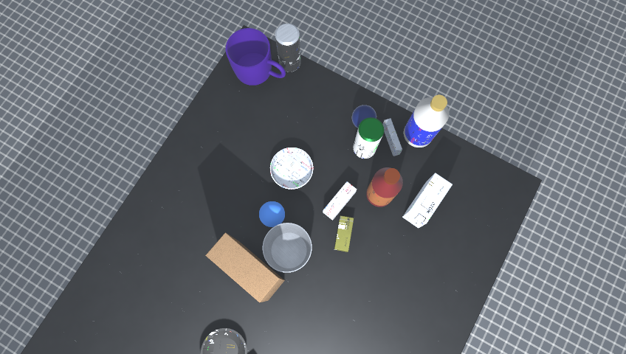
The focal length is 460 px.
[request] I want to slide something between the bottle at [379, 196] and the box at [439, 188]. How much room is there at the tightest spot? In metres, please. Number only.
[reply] 0.040
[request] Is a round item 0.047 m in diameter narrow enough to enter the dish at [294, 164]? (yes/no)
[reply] yes
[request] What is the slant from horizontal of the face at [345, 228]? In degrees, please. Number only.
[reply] 0
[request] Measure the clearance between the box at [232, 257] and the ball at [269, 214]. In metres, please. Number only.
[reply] 0.062
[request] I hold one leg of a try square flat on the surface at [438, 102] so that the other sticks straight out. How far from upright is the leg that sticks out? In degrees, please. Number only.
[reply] 0
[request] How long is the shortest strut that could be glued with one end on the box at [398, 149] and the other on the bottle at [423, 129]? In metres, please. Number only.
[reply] 0.025
